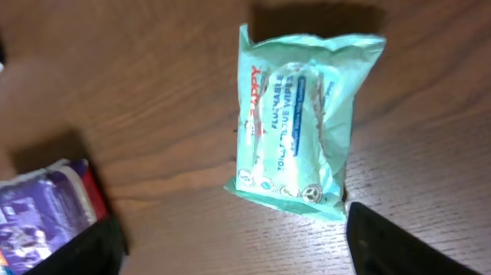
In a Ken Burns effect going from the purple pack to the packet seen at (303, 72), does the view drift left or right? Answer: right
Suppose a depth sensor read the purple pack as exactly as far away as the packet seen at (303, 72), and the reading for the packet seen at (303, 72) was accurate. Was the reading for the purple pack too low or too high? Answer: too low
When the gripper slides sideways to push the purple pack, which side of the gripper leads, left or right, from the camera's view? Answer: left
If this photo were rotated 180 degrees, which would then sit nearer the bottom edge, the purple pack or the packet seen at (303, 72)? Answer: the packet
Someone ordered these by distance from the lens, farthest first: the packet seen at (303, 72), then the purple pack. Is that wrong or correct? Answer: wrong
